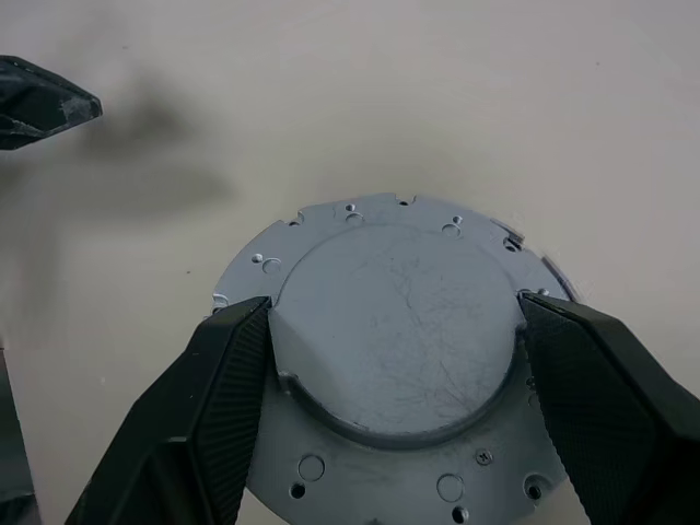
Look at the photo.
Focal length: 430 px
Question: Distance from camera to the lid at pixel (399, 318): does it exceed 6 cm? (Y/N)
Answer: Y

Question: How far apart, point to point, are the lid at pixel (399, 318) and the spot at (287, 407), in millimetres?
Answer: ~30 mm

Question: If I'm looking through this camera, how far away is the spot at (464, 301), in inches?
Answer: ~3.8 in

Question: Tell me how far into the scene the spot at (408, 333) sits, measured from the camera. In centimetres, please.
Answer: ~9.3 cm

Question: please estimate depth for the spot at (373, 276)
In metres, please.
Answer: ~0.100 m

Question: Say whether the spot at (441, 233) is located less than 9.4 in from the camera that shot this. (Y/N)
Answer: Y

